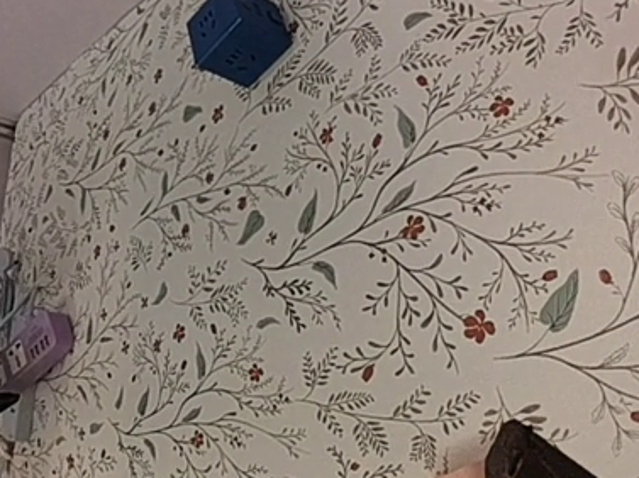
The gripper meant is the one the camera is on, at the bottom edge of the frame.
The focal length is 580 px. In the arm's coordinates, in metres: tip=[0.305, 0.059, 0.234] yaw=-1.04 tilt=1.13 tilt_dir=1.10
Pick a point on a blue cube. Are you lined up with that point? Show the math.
Blue cube: pixel (238, 29)
Where the gripper would land if lowered straight down: (592, 400)
Gap right in the image ≈ -0.188 m
Gap up in the image ≈ 0.296 m
Image right, in the arm's axes = (cos(yaw), sin(yaw)) = (cos(-1.04), sin(-1.04)) = (0.506, -0.862)
Image up, in the arm's axes = (-sin(yaw), cos(yaw)) = (0.862, 0.506)
Move = gap right * image right + gap up * image up = -0.188 * (0.506, -0.862) + 0.296 * (0.862, 0.506) = (0.160, 0.312) m
Goal = tip + move = (0.305, 0.059) + (0.160, 0.312) = (0.465, 0.371) m
Distance to move = sqrt(0.160^2 + 0.312^2) = 0.351 m
Lined up (within 0.02 m)? 0.351 >= 0.02, so no
